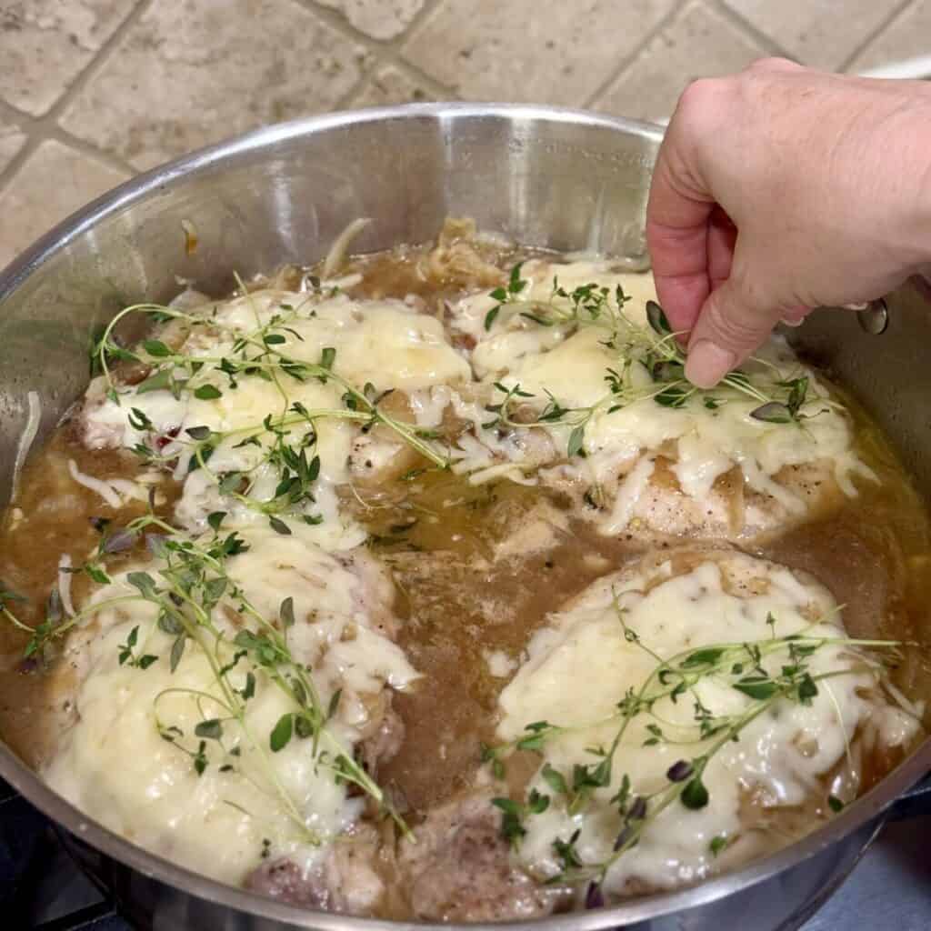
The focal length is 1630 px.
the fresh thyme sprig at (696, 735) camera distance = 0.429m
